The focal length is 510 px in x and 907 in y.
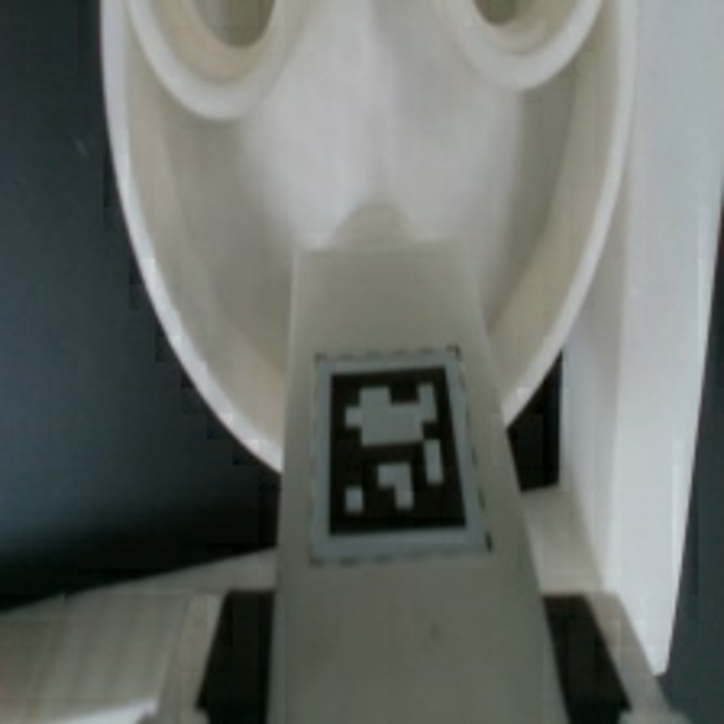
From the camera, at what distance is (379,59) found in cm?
11.8

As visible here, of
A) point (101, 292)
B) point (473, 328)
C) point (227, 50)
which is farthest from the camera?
point (101, 292)

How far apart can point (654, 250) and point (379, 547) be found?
0.256ft

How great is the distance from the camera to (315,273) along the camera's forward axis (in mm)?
95

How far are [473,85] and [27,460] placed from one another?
13.3cm

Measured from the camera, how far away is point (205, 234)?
121mm

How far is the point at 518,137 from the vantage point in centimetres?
12.4

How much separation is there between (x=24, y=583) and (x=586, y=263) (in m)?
0.162

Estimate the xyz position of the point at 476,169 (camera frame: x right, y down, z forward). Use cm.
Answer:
(2.7, -2.6, 12.5)

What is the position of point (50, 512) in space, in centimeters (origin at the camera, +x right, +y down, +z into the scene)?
(-9.1, 2.5, 14.8)

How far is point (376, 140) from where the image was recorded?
12.2cm

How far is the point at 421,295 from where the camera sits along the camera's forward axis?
9.1cm

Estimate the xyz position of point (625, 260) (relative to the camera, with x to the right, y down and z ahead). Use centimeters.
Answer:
(5.6, -1.2, 11.1)

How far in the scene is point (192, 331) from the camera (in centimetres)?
11.0

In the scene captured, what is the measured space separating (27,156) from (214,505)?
70 mm

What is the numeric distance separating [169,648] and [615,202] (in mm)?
126

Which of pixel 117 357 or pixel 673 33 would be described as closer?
pixel 673 33

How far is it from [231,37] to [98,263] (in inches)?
1.99

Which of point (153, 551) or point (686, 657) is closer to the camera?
point (153, 551)

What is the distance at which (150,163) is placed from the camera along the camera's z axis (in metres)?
0.104

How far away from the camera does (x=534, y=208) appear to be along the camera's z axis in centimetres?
12.7

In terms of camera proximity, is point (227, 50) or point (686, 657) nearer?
point (227, 50)

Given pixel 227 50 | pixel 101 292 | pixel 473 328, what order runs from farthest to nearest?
pixel 101 292 > pixel 227 50 > pixel 473 328
